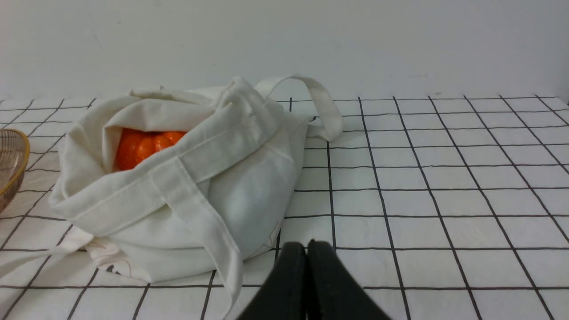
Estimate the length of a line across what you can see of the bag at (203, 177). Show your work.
Real span ≈ 18.9 cm
Opposite edges: (65, 141), (289, 200)
Span in pixels = √((289 − 65)² + (200 − 141)²) = 232 px
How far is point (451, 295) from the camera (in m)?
0.290
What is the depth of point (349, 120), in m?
0.524
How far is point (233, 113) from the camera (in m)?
0.330
